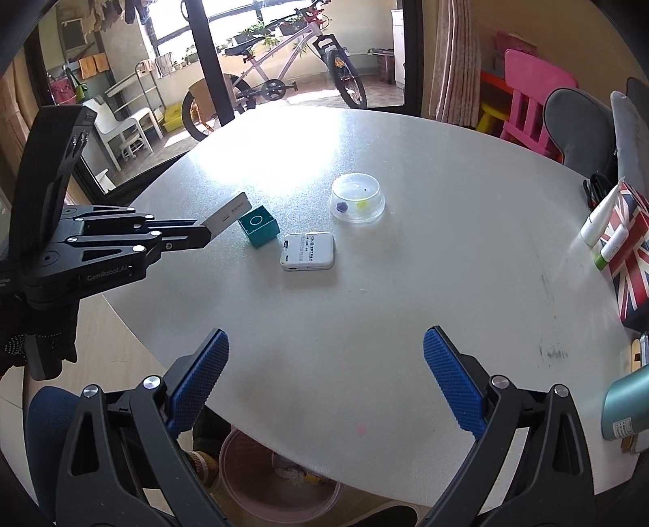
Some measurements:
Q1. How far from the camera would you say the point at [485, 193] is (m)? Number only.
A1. 0.257

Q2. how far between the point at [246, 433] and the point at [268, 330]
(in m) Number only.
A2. 0.084

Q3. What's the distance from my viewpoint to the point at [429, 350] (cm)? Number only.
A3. 10.5

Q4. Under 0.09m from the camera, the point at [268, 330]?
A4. no

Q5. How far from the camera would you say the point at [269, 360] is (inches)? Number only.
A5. 6.9

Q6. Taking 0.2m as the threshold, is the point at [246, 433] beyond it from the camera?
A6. no

